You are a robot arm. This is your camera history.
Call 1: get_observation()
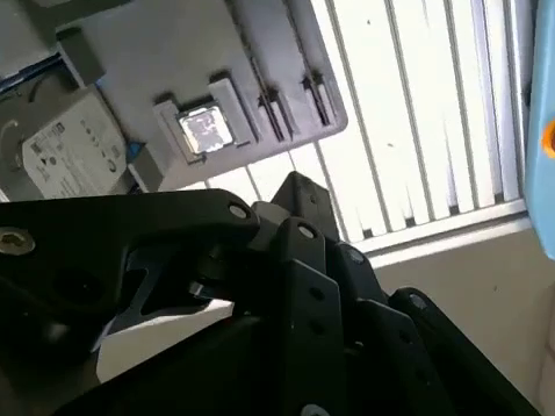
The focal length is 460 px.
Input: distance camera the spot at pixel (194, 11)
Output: About 32.2 centimeters.
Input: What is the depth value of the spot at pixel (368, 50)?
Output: That's 34.0 centimeters.
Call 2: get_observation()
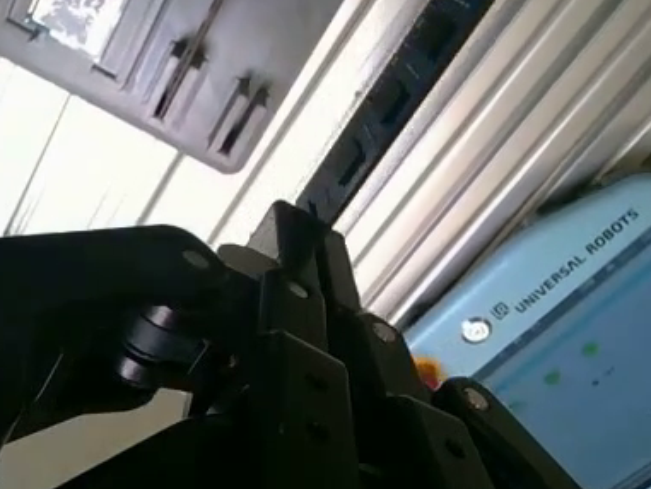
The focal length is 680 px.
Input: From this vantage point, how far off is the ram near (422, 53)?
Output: Approximately 15.4 centimeters.
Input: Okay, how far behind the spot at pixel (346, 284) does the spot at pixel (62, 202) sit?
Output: 23.2 centimeters.
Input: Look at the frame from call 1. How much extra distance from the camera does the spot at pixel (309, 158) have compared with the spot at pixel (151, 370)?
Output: Roughly 31.9 centimeters farther from the camera.
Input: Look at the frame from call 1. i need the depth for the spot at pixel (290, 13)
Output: The spot at pixel (290, 13) sits about 32.1 centimeters away.
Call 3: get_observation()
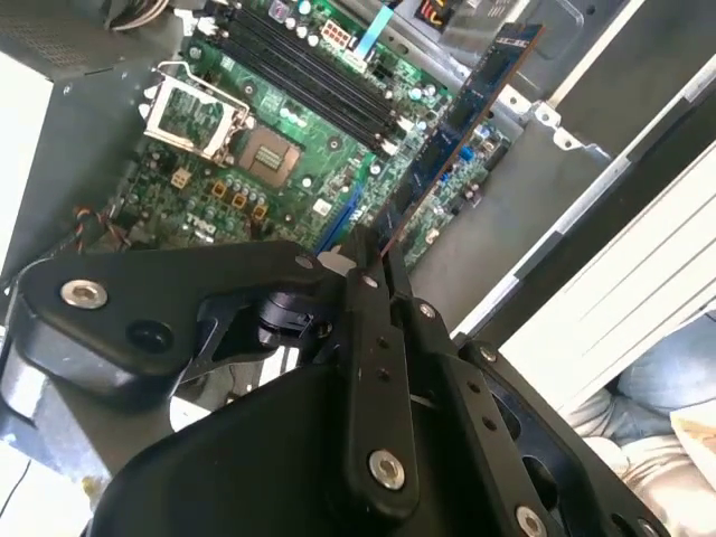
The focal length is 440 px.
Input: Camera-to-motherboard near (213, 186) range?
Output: That's 36.4 centimeters.
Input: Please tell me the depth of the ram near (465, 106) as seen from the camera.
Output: It's roughly 14.0 centimeters from the lens.
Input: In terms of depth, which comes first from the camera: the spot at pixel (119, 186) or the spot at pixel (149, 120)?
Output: Pretty sure it's the spot at pixel (149, 120).
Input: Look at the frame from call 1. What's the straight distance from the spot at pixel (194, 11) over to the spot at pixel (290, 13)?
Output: roughly 6.7 centimeters
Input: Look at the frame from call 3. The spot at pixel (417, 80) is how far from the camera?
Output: 32.9 centimeters.
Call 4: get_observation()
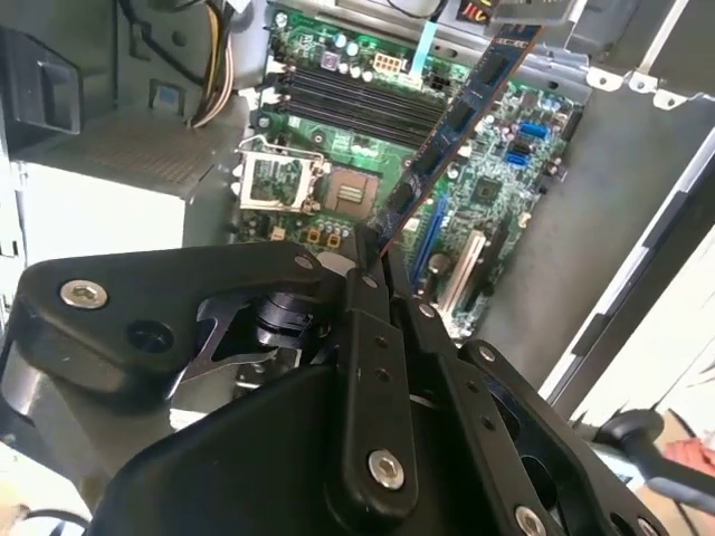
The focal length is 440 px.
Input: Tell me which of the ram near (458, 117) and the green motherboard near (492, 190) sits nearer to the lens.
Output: Looks like the ram.
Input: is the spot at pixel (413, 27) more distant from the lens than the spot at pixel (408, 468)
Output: yep
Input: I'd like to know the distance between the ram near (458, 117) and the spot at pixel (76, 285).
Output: About 11.6 centimeters.
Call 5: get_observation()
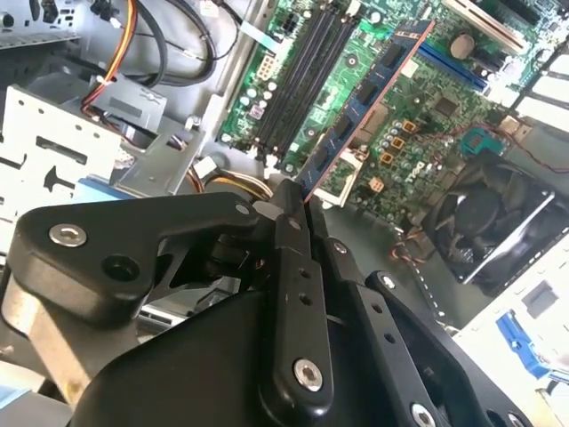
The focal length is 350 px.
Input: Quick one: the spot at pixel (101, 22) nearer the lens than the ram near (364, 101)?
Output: nope
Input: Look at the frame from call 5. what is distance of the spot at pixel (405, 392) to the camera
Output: Looks like 6.5 centimeters.
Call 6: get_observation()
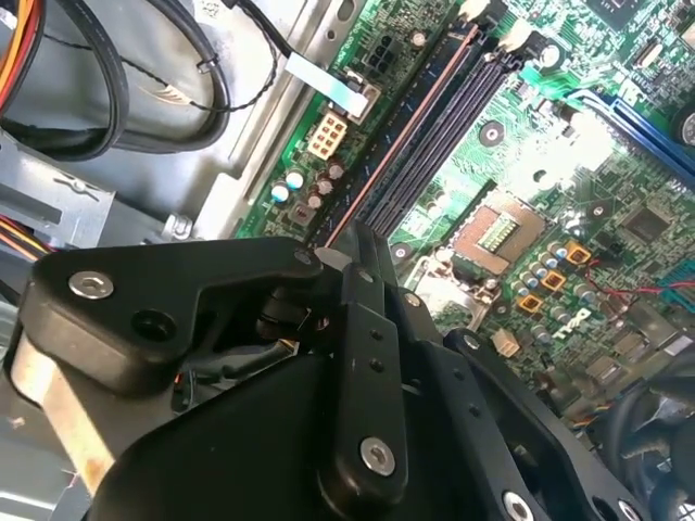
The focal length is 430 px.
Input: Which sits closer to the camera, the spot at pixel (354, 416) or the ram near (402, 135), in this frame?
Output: The spot at pixel (354, 416), by the look of it.
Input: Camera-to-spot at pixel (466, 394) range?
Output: Looks like 8.4 centimeters.
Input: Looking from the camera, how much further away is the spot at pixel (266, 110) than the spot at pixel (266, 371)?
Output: By about 12.7 centimeters.
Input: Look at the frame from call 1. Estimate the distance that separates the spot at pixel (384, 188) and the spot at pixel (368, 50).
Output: Best guess: 11.9 centimeters.
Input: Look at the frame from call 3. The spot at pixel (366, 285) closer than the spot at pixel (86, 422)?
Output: nope
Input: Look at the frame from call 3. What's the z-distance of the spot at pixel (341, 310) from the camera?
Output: About 10.6 centimeters.
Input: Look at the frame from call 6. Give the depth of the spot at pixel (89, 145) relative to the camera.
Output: Close to 18.9 centimeters.
